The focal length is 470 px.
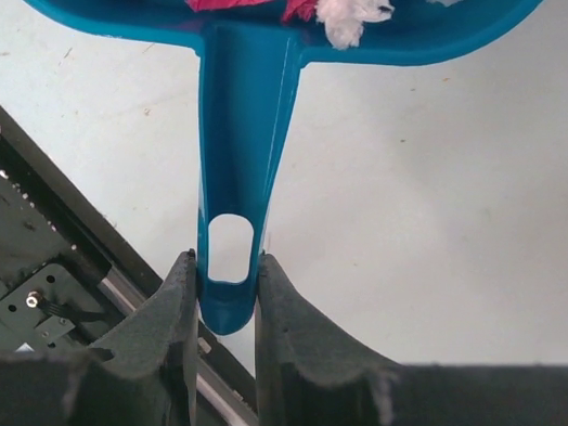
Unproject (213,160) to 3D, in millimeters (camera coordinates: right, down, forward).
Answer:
(-17, -12, 107)

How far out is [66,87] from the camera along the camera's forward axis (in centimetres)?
27.8

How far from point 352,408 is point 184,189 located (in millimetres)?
280

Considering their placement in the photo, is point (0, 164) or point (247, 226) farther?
point (0, 164)

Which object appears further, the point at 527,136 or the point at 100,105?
the point at 527,136

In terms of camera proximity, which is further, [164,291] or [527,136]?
[527,136]

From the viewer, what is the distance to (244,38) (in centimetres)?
9.7

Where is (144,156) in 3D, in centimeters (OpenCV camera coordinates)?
(-9.1, -3.7, 29.8)

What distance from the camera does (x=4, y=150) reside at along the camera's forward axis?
29.3 centimetres

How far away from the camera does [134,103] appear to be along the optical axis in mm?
285

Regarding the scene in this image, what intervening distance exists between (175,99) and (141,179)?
0.06 m

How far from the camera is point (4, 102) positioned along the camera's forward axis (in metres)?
0.28

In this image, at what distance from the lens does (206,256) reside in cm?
12.1

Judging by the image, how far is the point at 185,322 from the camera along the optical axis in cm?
9.1

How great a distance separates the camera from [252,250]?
12.1 centimetres

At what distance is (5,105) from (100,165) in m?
0.07

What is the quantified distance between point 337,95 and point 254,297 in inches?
7.80
